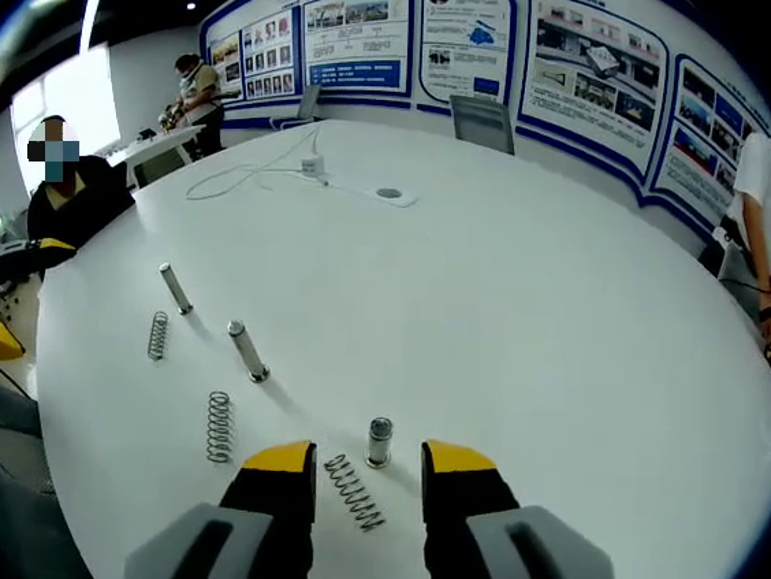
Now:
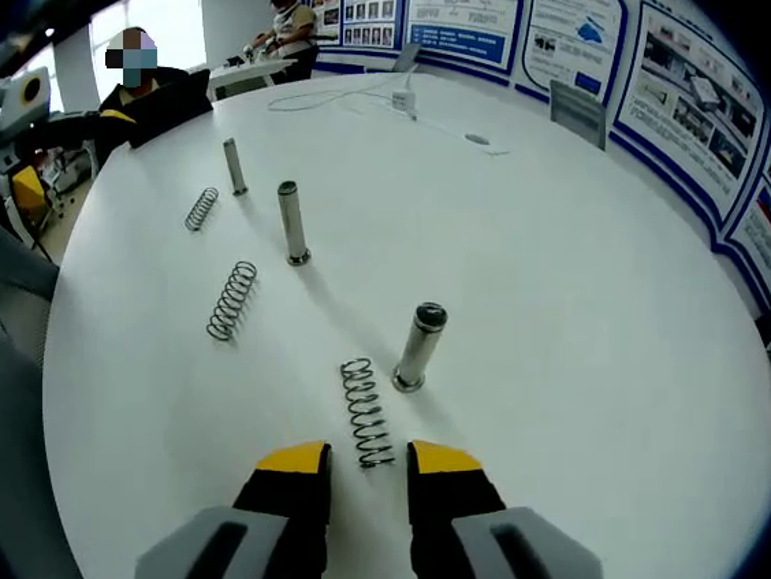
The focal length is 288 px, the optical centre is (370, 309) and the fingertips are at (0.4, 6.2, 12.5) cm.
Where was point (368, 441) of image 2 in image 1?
[361, 513]
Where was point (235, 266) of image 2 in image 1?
[210, 397]
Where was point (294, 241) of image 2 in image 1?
[252, 364]
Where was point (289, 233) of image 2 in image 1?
[245, 358]
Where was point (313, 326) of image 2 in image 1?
[291, 434]
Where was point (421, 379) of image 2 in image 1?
[388, 457]
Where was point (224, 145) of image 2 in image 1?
[162, 270]
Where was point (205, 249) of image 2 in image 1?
[174, 377]
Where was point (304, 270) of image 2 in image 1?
[266, 385]
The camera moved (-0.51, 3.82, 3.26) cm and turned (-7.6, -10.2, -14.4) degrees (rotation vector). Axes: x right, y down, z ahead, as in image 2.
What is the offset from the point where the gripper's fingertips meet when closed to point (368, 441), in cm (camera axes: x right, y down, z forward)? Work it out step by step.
In image 1: (361, 513)
Lens distortion: too large to triangulate
Estimated depth ≈ 12.4 cm
Right of the camera ≈ -0.1 cm
Down from the camera ≈ 6.2 cm
From the fingertips = (right, down, depth) − fingertips = (-0.1, 6.2, 12.4) − (0.4, 6.2, 12.5) = (-0.5, 0.0, -0.1) cm
Would the fingertips close on that exact spot? yes
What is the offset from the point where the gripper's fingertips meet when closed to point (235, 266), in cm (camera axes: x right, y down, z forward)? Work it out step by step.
In image 1: (210, 397)
Lens distortion: too large to triangulate
Estimated depth ≈ 17.0 cm
Right of the camera ≈ -8.7 cm
Down from the camera ≈ -2.8 cm
From the fingertips = (right, down, depth) − fingertips = (-8.7, -2.8, 17.0) − (0.4, 6.2, 12.5) = (-9.1, -9.0, 4.5) cm
Would the fingertips close on that exact spot? no
